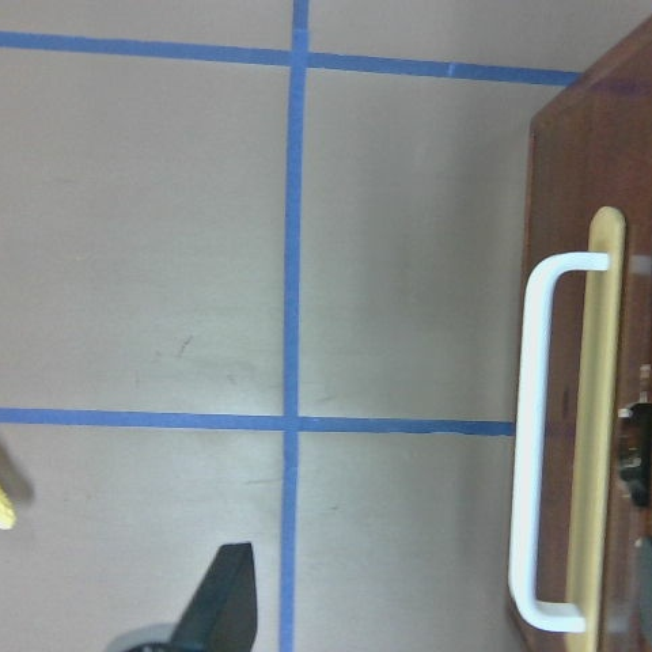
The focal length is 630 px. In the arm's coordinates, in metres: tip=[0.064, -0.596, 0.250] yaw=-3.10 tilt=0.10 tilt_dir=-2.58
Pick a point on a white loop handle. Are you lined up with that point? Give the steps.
White loop handle: at (554, 617)
Where the gripper would land: (381, 393)
Gap right in the image ~ 0.072 m
Gap up in the image ~ -0.088 m
Image right, in the arm's axes = (cos(yaw), sin(yaw)) = (cos(-3.10), sin(-3.10)) = (-0.999, -0.042)
Image up, in the arm's axes = (-sin(yaw), cos(yaw)) = (0.042, -0.999)
Move = gap right * image right + gap up * image up = 0.072 * (-0.999, -0.042) + (-0.088) * (0.042, -0.999) = (-0.076, 0.085) m
Goal = tip + move = (0.064, -0.596) + (-0.076, 0.085) = (-0.012, -0.511) m
Distance to move = sqrt((-0.076)**2 + 0.085**2) = 0.114 m
Lined up (within 0.02 m)? 0.114 >= 0.02, so no
